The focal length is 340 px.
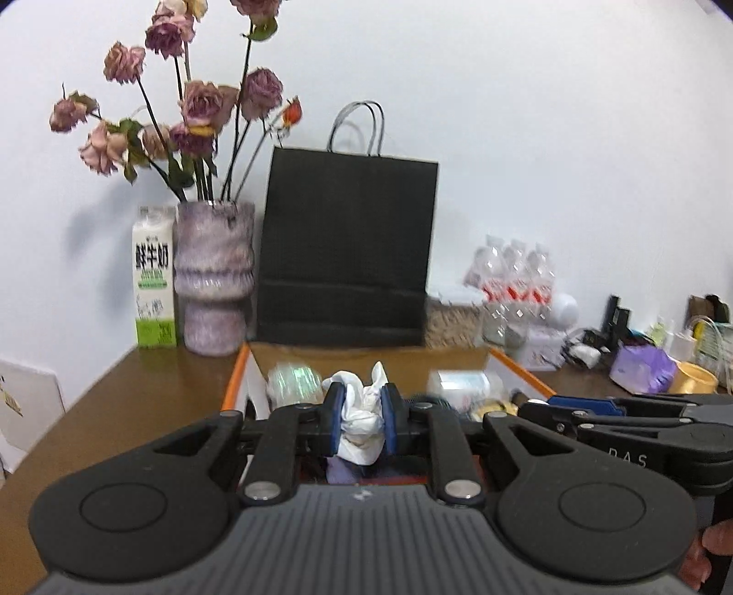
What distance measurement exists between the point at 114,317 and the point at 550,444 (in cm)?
76.2

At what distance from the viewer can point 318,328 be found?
1.715ft

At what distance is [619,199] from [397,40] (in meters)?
0.65

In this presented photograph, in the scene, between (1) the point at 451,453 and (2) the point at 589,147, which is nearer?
(1) the point at 451,453

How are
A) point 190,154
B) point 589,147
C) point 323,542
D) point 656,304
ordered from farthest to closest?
point 656,304 > point 589,147 > point 190,154 > point 323,542

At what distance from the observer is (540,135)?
599 mm

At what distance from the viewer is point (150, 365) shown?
0.45 m

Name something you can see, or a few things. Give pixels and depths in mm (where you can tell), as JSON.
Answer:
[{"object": "crumpled white tissue", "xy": [362, 424], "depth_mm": 133}, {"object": "milk carton", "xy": [154, 284], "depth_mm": 486}, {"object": "red cardboard box", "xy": [238, 373], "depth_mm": 319}, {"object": "yellow mug", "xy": [697, 378]}]

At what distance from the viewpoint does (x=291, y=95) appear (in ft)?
1.73

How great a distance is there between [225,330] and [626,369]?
2.343 ft

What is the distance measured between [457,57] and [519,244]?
406mm

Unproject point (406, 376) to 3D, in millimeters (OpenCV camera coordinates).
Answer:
(57, 93, 444)

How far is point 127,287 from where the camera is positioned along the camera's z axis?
57.0cm

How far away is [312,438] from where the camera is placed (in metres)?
0.10

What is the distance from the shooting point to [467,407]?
0.36m

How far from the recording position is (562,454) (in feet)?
0.23

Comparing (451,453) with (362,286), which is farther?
(362,286)

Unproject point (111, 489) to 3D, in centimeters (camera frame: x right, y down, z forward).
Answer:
(-5.1, 3.7, 4.7)
